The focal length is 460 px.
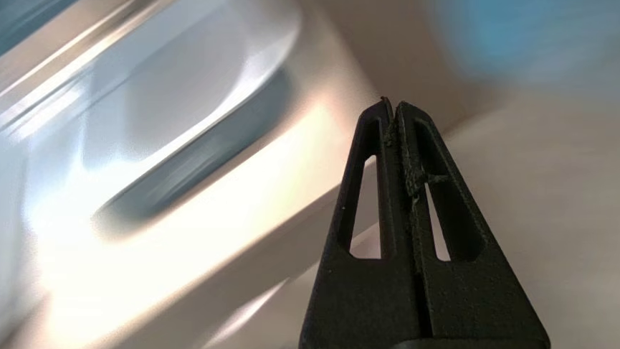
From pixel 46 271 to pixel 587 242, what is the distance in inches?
45.46

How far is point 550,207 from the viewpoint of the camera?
1.218m

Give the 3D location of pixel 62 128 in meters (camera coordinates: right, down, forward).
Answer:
(-0.384, -0.073, 0.764)

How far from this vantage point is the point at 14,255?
2.102 feet

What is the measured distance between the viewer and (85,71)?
76.5cm

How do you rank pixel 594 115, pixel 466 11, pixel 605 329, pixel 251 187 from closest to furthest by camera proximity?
pixel 251 187 → pixel 605 329 → pixel 594 115 → pixel 466 11

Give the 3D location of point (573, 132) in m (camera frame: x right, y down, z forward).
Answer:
(0.769, -0.121, 1.284)

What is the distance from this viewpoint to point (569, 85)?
1357 mm

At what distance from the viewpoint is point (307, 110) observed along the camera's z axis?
525mm

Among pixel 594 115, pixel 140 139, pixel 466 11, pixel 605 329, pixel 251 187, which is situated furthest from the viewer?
pixel 466 11

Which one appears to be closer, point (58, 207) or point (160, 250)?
point (160, 250)

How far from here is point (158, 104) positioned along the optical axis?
26.86 inches

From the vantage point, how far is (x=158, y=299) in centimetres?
48.4

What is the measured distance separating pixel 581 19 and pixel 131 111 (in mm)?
1445

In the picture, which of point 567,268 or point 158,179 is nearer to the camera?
point 158,179

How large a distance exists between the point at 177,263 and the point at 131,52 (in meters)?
0.416

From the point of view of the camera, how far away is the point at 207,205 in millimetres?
522

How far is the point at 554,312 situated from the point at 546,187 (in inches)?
13.27

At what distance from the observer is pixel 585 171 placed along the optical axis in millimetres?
1217

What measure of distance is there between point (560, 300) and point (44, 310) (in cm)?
107.4

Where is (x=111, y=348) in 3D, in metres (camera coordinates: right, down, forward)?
(-0.192, 0.169, 0.487)

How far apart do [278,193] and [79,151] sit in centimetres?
38.8

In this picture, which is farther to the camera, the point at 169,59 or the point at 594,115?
the point at 594,115
